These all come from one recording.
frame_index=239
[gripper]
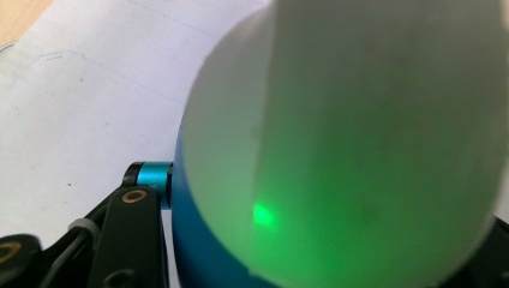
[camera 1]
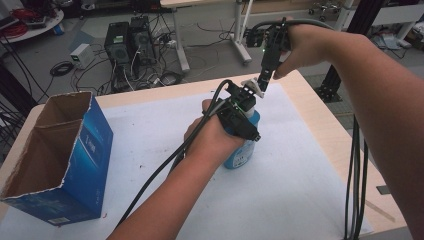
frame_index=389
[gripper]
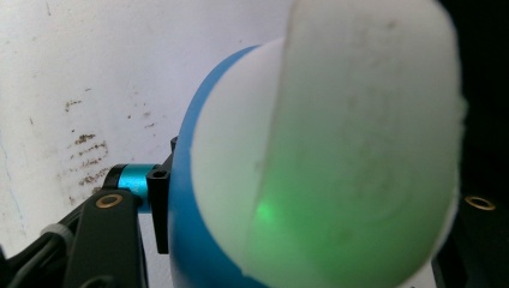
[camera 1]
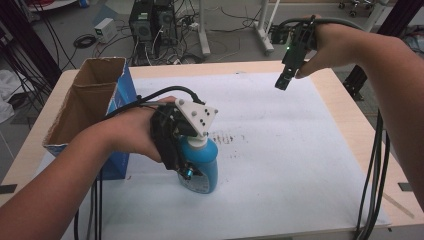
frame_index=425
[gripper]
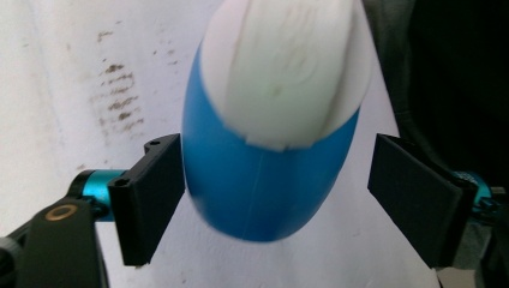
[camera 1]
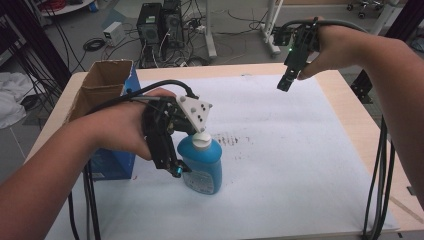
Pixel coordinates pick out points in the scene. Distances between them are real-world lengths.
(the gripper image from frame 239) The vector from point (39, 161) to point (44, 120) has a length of 3.6 cm.
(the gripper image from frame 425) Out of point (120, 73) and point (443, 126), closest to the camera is point (120, 73).
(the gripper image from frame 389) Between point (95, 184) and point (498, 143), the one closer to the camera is point (95, 184).
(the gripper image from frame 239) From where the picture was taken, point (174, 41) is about 24.5 cm away.
